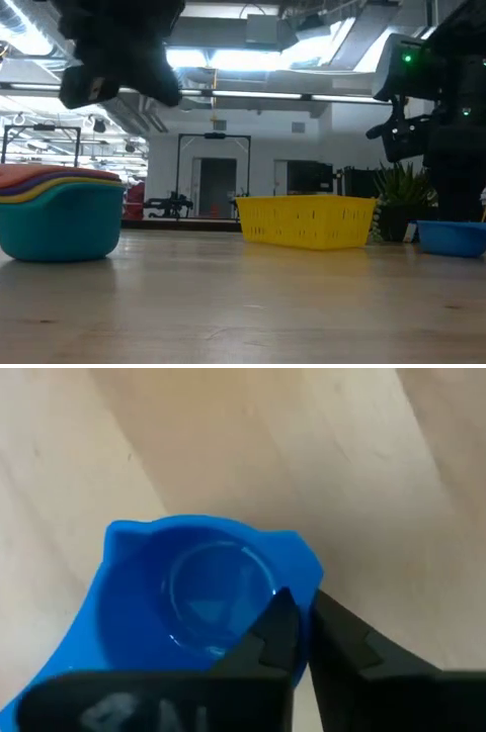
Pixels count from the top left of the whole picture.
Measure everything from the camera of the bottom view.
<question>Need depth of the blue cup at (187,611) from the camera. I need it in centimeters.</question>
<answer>12.4 cm</answer>
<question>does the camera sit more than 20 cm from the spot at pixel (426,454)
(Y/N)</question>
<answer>N</answer>
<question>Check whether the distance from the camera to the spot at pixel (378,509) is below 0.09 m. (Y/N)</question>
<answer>N</answer>
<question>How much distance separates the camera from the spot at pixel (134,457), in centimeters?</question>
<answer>12.7 cm</answer>
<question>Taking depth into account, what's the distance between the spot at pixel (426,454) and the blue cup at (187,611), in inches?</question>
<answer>4.0 in</answer>
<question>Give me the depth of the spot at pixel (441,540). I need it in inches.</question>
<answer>4.4 in</answer>
